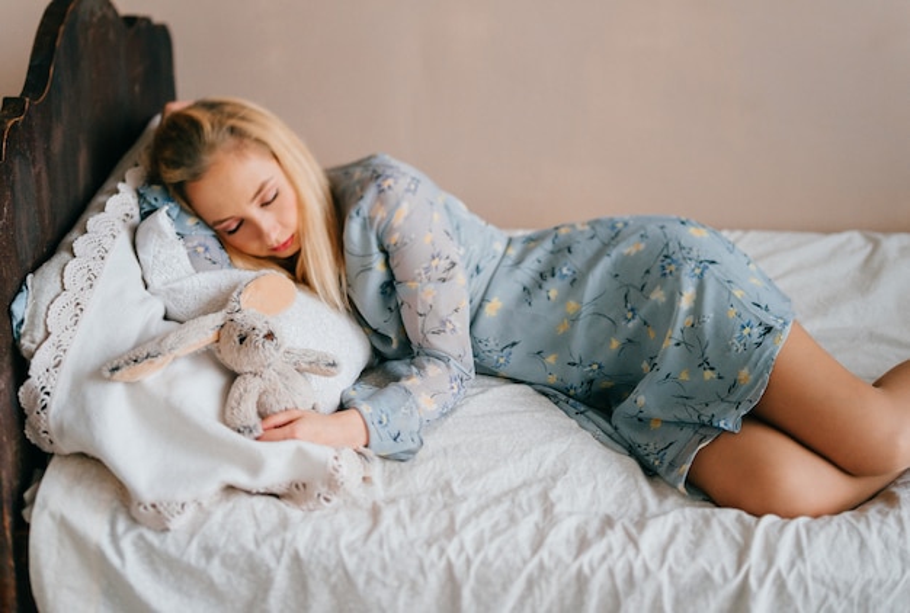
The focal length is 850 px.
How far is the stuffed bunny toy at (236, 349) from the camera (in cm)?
110.4
